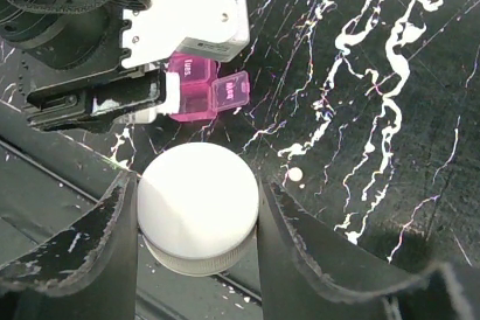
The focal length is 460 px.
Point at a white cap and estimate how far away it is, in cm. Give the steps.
Location: (196, 190)
Endpoints: (198, 143), (198, 275)
Apparent size = 275 - 143 = 132 px
Physical size ≈ 4.0 cm
Depth = focal length · physical size / apparent size = 460 · 4.0 / 132 = 13.9 cm
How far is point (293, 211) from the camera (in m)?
0.112
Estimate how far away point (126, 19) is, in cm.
27.9
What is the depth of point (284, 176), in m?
0.371
